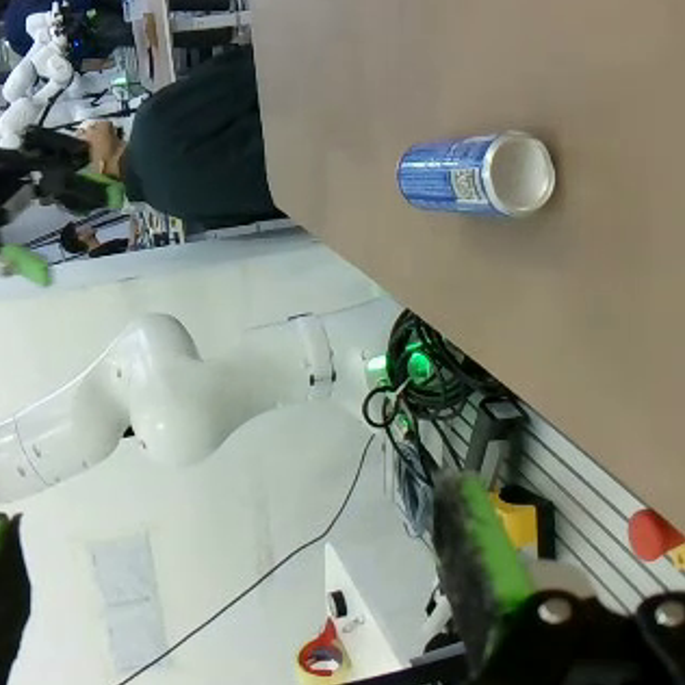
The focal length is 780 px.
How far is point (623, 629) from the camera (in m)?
0.097
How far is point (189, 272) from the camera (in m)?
1.899
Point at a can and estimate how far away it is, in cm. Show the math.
Pixel: (501, 174)
Edges: (475, 137), (475, 213)
Span in pixels = 213 − 137 = 76 px
Physical span ≈ 4.7 cm
Depth = focal length × physical span / span in pixels = 780 × 4.7 / 76 = 48.2 cm
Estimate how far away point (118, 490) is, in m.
2.118
